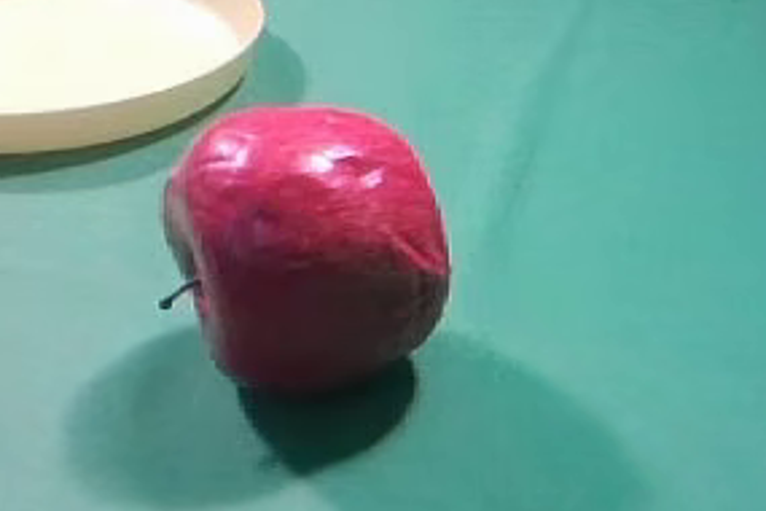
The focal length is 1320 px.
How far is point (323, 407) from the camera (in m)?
0.381
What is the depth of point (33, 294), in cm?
42.0
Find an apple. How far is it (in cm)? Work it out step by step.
Pixel: (305, 246)
Endpoints: (263, 107), (361, 384)
Span in pixels = sqrt((361 - 263)^2 + (384 - 107)^2) = 294 px
True span: about 7.9 cm
Depth = focal length * true span / span in pixels = 1320 * 7.9 / 294 = 35.5 cm
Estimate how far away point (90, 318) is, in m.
0.411
